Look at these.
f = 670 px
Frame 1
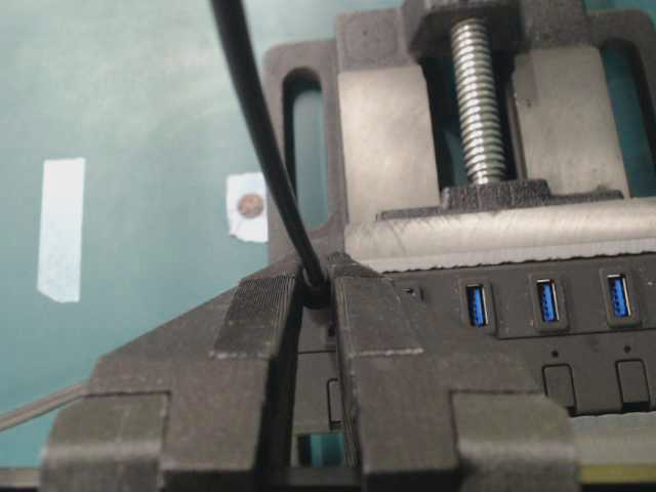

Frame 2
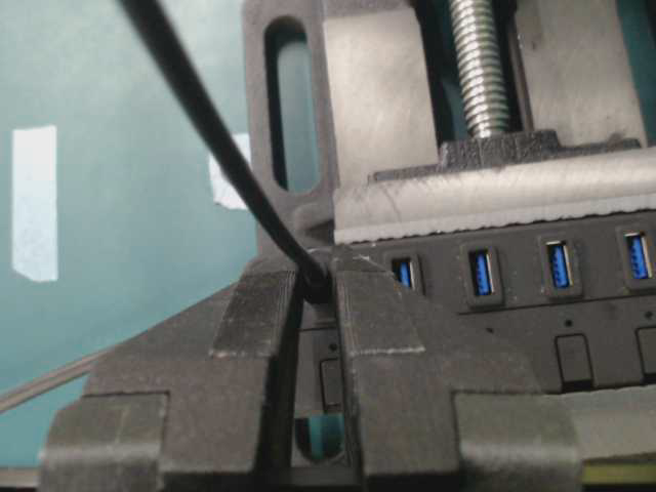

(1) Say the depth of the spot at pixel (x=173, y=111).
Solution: 10.3 in
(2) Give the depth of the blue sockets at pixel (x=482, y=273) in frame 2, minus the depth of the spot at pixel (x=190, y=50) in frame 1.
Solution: -4.5 in
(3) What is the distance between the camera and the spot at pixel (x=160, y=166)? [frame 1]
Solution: 11.0 in
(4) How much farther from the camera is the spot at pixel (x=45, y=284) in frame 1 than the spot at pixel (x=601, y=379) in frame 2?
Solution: 3.9 in
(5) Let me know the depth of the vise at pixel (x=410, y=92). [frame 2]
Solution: 8.7 in
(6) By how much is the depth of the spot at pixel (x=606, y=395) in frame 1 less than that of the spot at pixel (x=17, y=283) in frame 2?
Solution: 2.5 in
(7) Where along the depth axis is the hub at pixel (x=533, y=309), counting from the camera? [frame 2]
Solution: 7.0 in
